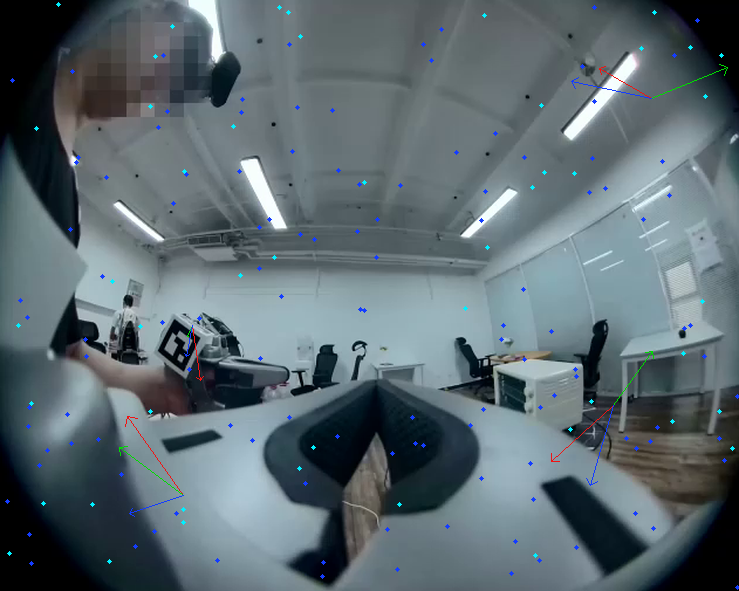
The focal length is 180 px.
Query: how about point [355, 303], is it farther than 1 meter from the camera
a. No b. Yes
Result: b.
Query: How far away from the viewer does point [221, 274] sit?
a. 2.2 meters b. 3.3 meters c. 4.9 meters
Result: b.
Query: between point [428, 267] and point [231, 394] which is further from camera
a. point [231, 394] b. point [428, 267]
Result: b.
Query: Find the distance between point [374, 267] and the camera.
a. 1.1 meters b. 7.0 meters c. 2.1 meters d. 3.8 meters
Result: d.
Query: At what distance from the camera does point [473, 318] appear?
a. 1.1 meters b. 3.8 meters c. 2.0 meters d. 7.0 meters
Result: b.
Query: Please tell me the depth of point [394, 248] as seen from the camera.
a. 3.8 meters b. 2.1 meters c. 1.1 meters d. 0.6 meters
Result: a.
